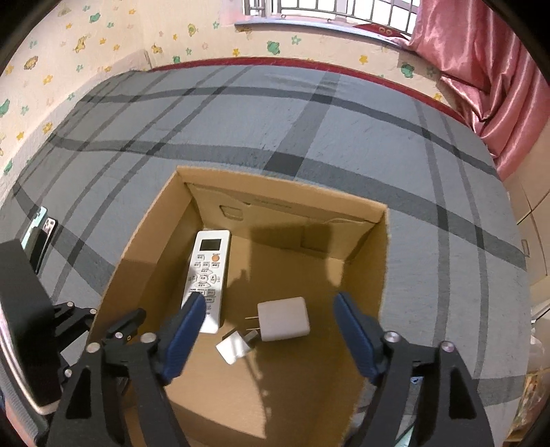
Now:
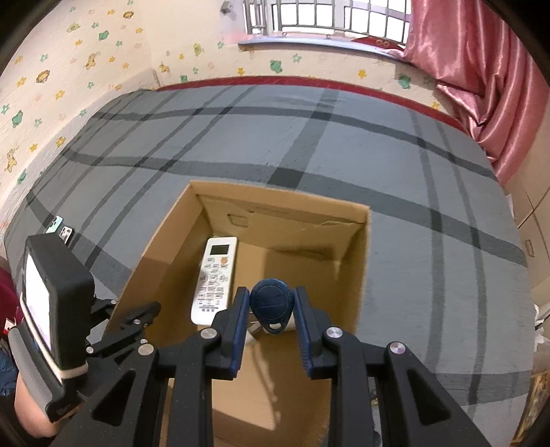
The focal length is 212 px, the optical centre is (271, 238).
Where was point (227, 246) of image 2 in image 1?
[219, 241]
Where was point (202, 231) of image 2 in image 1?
[191, 223]
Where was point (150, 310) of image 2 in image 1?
[133, 319]
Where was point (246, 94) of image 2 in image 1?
[241, 74]
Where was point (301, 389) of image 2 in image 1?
[301, 399]
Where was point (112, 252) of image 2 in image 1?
[95, 246]
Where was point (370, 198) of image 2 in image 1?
[376, 190]
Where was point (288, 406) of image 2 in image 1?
[287, 416]
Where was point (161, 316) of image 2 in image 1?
[147, 322]
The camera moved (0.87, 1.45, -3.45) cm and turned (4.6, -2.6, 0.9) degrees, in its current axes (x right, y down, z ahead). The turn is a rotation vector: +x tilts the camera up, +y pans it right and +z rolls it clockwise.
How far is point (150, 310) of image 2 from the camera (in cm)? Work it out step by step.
In image 1: (133, 319)
Lens distortion: too large to triangulate
Estimated depth ≈ 19.4 cm
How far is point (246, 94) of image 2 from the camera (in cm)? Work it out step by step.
In image 1: (241, 74)
Lens distortion: too large to triangulate
Estimated depth ≈ 64.9 cm
